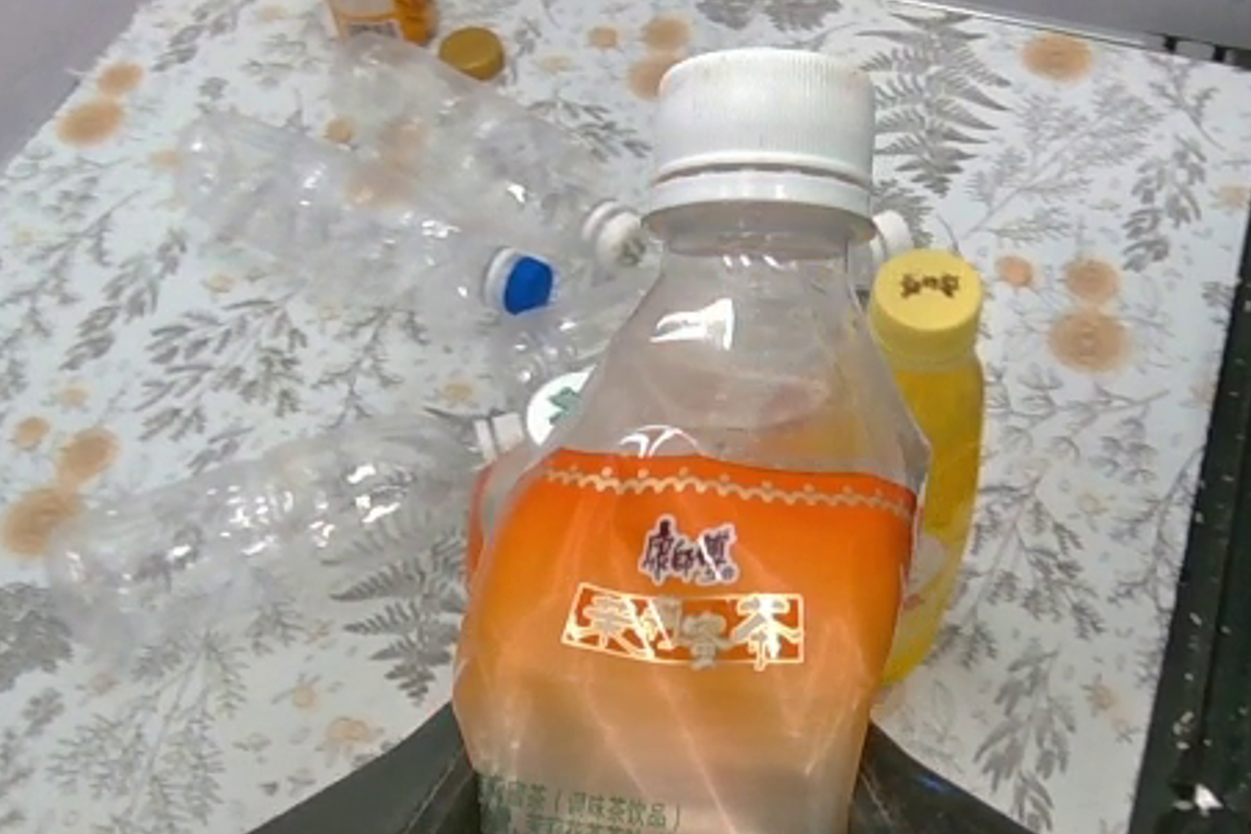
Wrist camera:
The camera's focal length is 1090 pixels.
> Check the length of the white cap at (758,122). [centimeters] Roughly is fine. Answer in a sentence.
A ruler laid along the white cap at (758,122) would read about 3 cm.
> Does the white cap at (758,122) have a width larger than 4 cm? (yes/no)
No.
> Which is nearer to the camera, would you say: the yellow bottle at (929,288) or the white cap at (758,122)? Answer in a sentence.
Of the white cap at (758,122) and the yellow bottle at (929,288), the one nearer the lens is the white cap.
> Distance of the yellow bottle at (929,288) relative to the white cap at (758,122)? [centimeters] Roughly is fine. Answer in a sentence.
The estimated distance from the yellow bottle at (929,288) to the white cap at (758,122) is 17 cm.
